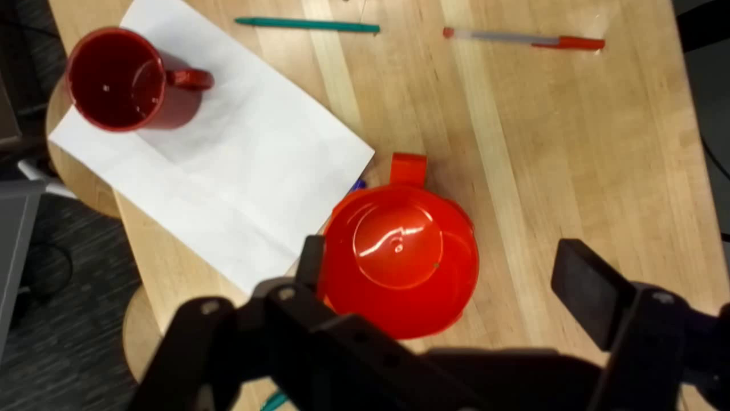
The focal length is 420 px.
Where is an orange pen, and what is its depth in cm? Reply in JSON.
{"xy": [566, 41], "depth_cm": 39.7}
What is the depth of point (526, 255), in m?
0.425
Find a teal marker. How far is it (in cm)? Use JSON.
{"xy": [264, 21], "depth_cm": 42.3}
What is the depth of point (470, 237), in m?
0.355
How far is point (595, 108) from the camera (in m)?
0.407
